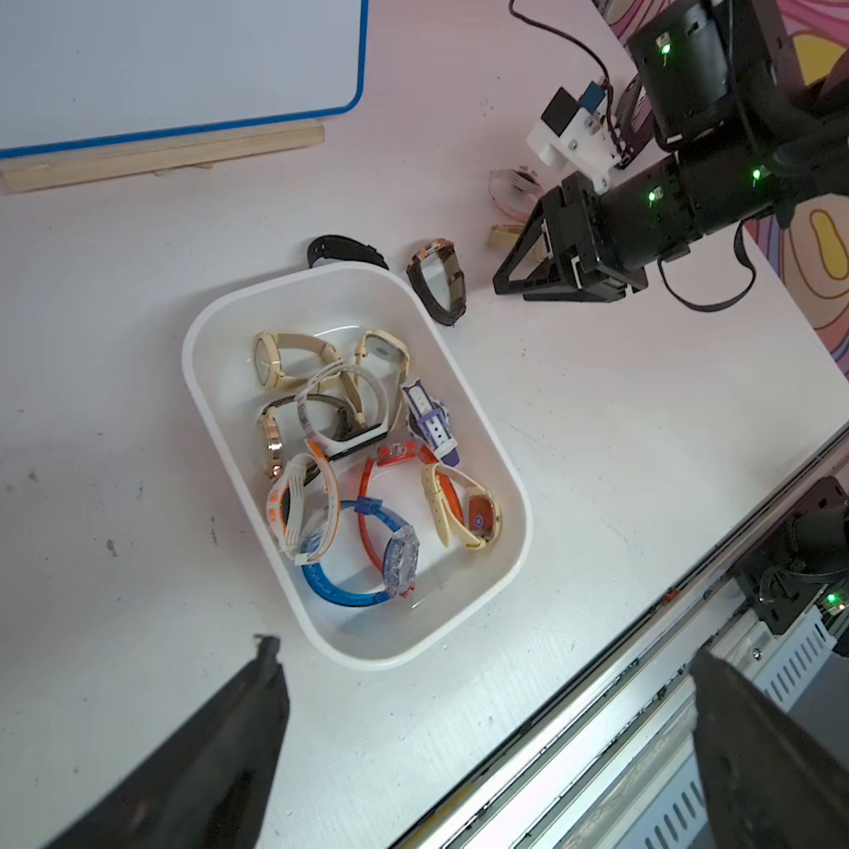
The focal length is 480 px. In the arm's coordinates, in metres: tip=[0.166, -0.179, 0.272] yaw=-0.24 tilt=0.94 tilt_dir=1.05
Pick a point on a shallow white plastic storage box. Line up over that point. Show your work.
Shallow white plastic storage box: pixel (390, 649)
Spot straight below the gripper: (358, 659)
Gap right in the image ≈ 0.019 m
Gap up in the image ≈ 0.005 m
Image right, in the arm's axes = (cos(yaw), sin(yaw)) = (cos(-0.24), sin(-0.24)) = (0.971, -0.238)
Image up, in the arm's axes = (-sin(yaw), cos(yaw)) = (0.238, 0.971)
Move = gap right × image right + gap up × image up = 0.019 × (0.971, -0.238) + 0.005 × (0.238, 0.971) = (0.020, 0.000) m
Target = tip + move = (0.166, -0.179) + (0.020, 0.000) = (0.186, -0.179) m
Length of the move = √(0.020² + 0.000²) = 0.02000 m
Lined up already (within 0.02 m)? 0.02000 ≥ 0.02, so no
